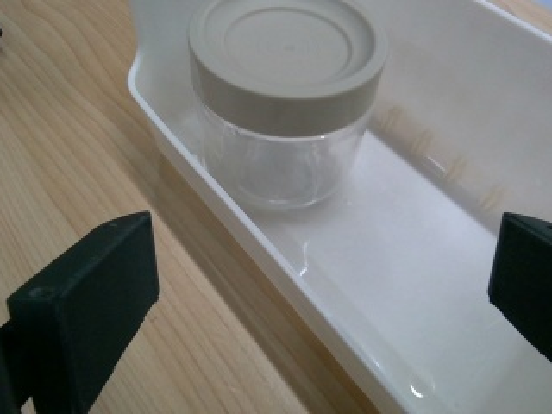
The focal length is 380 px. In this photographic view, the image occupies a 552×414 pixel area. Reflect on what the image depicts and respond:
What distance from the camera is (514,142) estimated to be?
18.1 cm

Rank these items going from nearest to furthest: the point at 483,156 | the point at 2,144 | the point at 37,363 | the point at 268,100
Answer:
the point at 37,363, the point at 268,100, the point at 483,156, the point at 2,144

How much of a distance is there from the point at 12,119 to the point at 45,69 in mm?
48

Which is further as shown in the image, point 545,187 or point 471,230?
point 471,230

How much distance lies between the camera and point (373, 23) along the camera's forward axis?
0.15 m

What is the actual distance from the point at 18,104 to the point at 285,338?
0.22 metres

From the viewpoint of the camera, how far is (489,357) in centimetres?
16.7

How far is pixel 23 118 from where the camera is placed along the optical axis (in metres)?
0.23

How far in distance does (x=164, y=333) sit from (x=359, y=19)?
0.524ft

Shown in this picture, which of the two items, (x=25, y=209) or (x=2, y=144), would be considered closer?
(x=25, y=209)

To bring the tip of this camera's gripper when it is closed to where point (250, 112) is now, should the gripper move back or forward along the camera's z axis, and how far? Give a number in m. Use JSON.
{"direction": "forward", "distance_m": 0.020}

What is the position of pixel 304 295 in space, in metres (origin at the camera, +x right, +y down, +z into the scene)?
(0.010, 0.031, 0.129)

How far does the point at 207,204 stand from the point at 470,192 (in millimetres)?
146

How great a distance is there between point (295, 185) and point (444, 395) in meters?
0.11

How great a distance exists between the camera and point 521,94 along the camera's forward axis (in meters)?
0.17

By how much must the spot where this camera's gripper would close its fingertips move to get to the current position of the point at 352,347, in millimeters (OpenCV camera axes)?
(12, 36, 6)

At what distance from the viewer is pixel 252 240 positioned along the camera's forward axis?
0.481ft

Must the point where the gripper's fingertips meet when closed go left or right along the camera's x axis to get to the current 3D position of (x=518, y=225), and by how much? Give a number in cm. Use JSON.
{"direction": "right", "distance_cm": 4.2}

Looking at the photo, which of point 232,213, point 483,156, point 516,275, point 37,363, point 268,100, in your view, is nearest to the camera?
point 37,363

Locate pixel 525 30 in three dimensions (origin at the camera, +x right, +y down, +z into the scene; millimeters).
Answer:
(109, -78, 159)

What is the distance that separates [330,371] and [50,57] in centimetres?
27.5

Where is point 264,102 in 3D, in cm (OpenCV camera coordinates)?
(-0.4, -3.5, 12.6)

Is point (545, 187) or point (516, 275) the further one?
point (545, 187)

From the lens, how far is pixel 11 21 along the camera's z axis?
28.7 centimetres

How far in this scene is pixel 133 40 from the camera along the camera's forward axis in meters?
0.28

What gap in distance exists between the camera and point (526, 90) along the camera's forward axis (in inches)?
6.63

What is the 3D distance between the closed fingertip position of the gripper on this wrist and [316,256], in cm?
8.0
